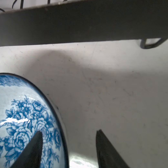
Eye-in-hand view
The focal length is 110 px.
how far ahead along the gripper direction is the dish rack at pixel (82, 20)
1.9 cm more.

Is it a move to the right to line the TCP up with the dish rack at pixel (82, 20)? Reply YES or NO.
YES.

